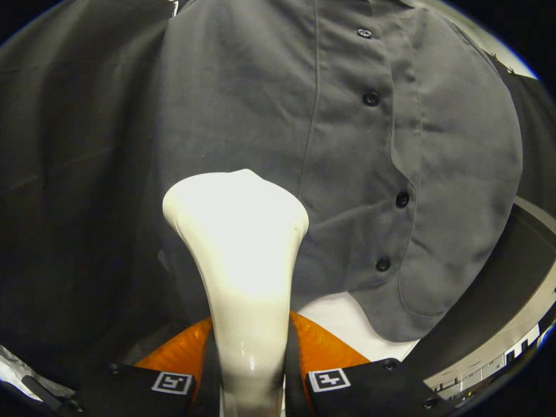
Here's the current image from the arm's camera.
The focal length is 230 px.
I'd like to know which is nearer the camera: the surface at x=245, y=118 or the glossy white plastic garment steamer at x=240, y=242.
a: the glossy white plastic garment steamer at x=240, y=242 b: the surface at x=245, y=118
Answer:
a
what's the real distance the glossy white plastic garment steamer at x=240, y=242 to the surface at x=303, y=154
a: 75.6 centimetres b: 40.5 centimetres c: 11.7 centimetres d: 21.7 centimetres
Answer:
c
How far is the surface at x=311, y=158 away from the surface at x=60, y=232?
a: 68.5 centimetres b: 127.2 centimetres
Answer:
a
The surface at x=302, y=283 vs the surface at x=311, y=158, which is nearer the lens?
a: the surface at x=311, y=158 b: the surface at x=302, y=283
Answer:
a
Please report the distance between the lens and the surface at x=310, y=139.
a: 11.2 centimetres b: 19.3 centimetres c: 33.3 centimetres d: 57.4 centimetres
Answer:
b
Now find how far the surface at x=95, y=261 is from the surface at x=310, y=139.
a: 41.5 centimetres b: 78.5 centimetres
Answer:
b
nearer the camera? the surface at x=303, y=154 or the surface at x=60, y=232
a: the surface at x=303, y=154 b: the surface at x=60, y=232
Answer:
a
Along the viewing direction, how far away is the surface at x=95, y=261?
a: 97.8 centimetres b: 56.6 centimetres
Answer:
b
